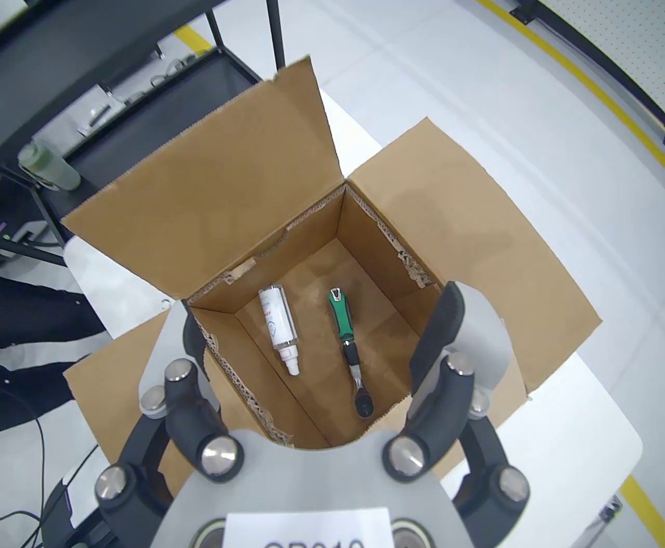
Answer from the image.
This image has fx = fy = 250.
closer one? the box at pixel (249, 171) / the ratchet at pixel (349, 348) The box is in front.
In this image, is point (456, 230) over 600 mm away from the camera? No
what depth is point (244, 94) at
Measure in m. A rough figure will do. 0.19 m from the camera.
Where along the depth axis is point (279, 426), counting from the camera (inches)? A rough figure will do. 11 in, roughly.
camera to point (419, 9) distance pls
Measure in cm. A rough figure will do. Maybe 146 cm.
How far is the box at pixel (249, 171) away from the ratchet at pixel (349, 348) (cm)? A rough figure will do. The distance is about 28 cm.
